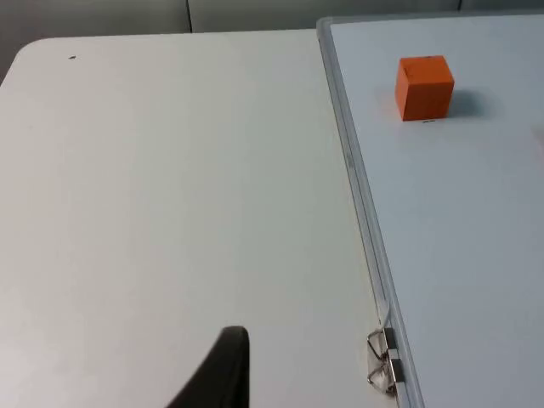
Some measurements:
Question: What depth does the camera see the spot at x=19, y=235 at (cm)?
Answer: 51.6 centimeters

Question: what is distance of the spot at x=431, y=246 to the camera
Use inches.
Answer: 19.2 inches

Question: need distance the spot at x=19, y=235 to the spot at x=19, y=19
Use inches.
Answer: 17.7 inches

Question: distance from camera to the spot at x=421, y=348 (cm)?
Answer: 42.1 centimeters

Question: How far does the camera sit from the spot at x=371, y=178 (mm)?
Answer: 548 millimeters

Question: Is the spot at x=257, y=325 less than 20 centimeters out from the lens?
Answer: nope

